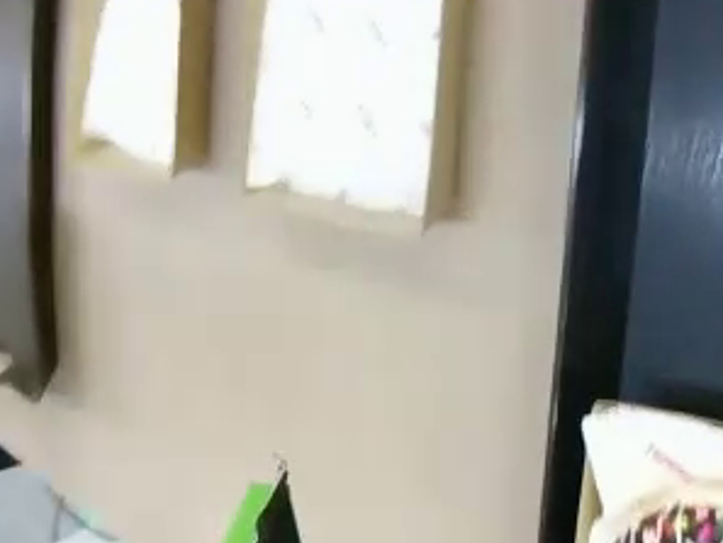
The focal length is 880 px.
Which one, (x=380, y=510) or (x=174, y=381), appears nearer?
(x=380, y=510)

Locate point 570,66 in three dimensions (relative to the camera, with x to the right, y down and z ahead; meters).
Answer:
(0.087, -0.086, 0.357)

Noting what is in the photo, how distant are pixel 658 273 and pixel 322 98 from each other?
0.20 m

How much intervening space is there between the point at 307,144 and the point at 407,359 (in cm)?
12.3

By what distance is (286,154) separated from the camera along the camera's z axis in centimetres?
47.3

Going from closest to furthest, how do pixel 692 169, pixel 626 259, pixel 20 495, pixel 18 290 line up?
pixel 692 169, pixel 626 259, pixel 18 290, pixel 20 495

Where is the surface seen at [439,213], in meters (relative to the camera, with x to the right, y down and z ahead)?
(0.036, -0.027, 0.411)

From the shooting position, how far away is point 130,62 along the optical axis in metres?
0.57

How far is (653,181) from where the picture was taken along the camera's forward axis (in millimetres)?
332

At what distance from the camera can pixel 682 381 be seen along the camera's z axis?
0.34 m

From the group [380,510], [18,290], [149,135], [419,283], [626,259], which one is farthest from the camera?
[18,290]

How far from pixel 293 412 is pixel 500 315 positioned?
0.17 m

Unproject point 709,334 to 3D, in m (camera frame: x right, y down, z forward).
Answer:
(0.135, 0.025, 0.325)

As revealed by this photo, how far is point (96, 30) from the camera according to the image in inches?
24.13

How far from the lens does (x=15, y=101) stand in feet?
2.36

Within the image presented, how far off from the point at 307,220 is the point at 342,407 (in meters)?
0.10

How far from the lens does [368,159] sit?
43.9 cm

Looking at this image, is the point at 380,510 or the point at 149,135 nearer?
the point at 380,510

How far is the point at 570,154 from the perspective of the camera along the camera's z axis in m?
0.33

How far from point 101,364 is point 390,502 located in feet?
0.99

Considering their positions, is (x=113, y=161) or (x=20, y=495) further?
(x=20, y=495)

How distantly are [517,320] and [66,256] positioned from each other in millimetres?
425

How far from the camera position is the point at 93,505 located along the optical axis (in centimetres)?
73.0
